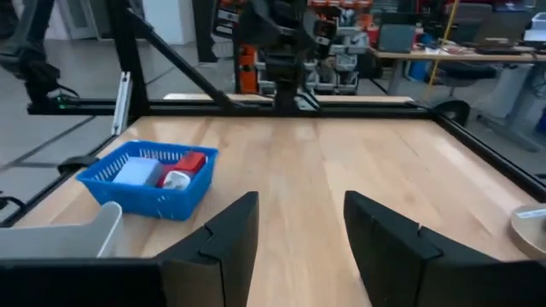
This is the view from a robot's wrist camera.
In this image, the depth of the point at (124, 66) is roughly 0.62 m.
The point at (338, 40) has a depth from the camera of 2.07 m.
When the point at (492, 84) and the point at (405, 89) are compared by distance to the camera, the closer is the point at (492, 84).
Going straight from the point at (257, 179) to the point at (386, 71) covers 3.96 m.
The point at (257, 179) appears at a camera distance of 0.44 m.
